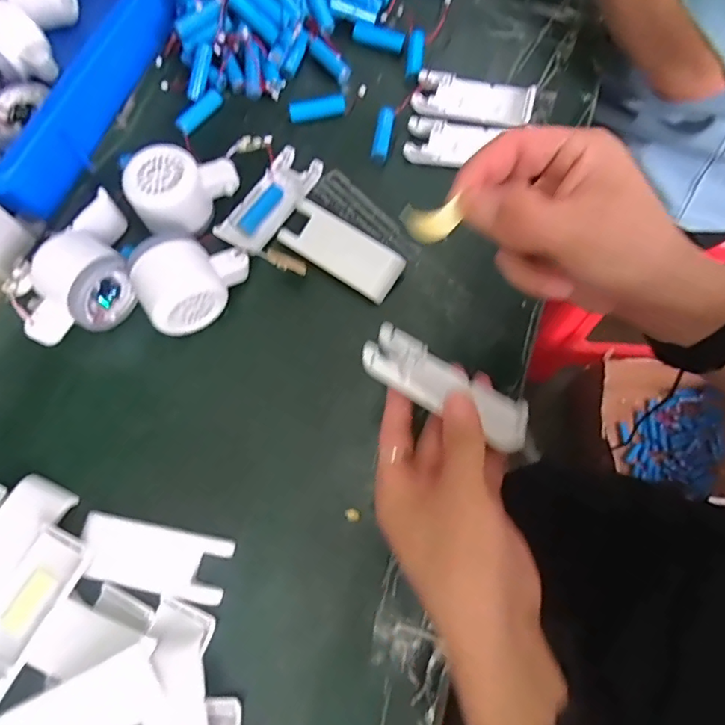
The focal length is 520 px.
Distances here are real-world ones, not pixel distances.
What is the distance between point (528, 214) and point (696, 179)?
1.518ft

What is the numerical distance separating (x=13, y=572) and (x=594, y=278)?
1.264 feet

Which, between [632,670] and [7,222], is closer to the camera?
[632,670]

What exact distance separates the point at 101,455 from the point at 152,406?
0.159 ft

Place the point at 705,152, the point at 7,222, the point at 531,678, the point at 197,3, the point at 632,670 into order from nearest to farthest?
the point at 531,678, the point at 632,670, the point at 7,222, the point at 197,3, the point at 705,152

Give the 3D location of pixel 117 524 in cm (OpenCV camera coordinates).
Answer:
(-16.3, 10.8, 34.5)

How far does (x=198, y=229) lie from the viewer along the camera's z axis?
1.399ft

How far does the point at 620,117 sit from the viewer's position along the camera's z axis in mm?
585

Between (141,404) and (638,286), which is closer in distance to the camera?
(638,286)

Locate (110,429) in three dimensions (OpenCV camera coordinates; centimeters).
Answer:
(-18.7, 5.0, 38.4)

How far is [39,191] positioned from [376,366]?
1.082 feet

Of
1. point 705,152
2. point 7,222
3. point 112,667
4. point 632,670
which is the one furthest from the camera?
point 705,152

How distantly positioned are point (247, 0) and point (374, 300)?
302 mm

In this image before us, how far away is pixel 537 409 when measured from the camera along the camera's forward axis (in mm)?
1137

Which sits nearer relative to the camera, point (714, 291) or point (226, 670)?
point (714, 291)

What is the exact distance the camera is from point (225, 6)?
464 mm

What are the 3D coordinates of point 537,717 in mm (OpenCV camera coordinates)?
(80, 161, 236)

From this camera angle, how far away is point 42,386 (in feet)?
1.292

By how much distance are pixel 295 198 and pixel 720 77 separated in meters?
0.355

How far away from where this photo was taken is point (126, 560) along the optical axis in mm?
337

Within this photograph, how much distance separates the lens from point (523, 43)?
1.670ft

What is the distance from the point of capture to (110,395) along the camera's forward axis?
39.3 centimetres

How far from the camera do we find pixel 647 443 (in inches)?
44.64
